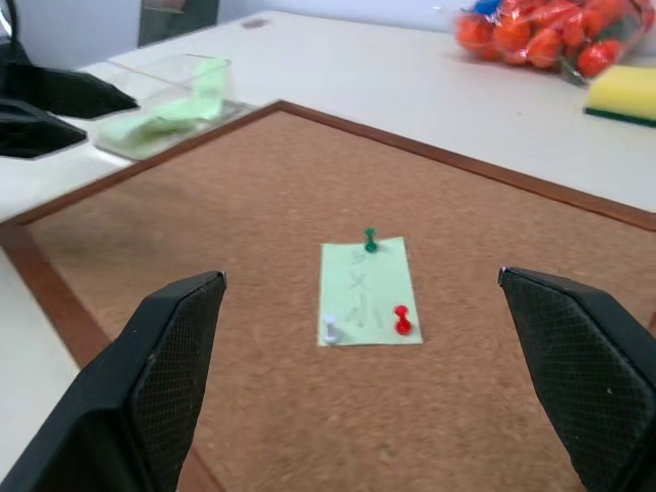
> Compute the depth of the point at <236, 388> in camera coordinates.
I'd say 18.0 cm.
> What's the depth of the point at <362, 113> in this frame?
Roughly 43.0 cm from the viewpoint.
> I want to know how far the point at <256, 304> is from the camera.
The camera is 21.8 cm from the point at <256, 304>.
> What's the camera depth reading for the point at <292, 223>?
It's about 27.2 cm away.
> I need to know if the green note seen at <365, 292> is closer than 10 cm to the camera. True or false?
false
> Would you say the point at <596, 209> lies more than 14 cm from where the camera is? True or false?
true
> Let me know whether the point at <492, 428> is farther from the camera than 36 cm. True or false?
false
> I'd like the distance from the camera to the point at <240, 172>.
That's 33.0 cm.
